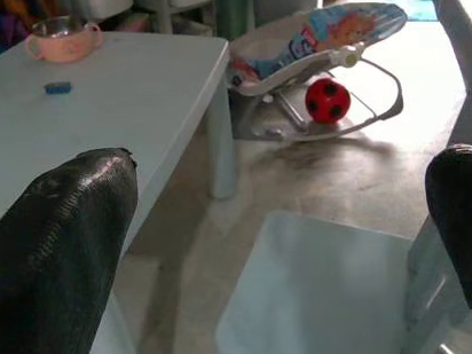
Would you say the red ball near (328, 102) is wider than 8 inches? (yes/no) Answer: No.
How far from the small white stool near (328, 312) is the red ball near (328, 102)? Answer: About 87.7 centimeters.
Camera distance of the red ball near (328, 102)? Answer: About 143.2 centimeters.
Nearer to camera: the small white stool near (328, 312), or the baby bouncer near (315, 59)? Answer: The small white stool.
